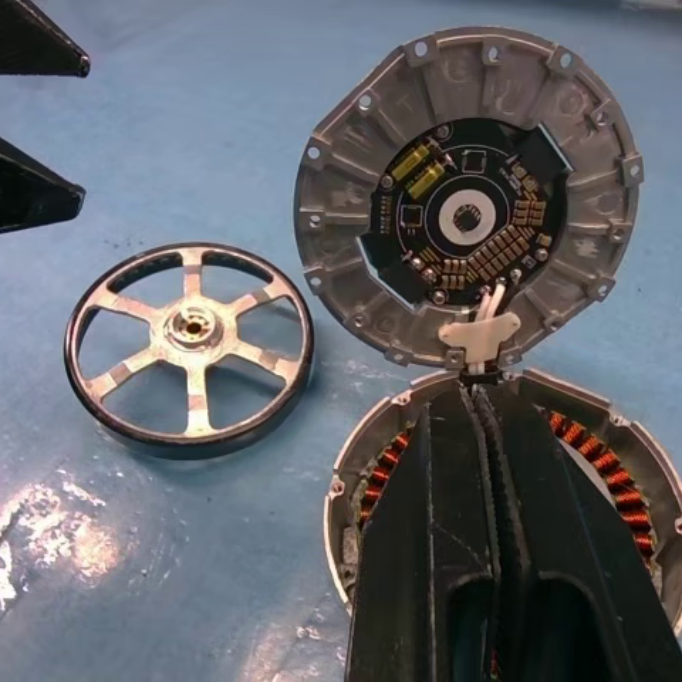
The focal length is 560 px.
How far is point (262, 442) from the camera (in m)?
0.21
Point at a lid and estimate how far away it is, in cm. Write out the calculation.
Position in the image: (466, 188)
Opposite edges: (342, 324), (598, 78)
Apparent size = √((598 - 342)² + (324 - 78)²) = 355 px
True size ≈ 9.2 cm
Distance = focal length · true size / apparent size = 560 · 9.2 / 355 = 14.5 cm
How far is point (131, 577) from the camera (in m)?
0.18
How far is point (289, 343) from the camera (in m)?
0.23
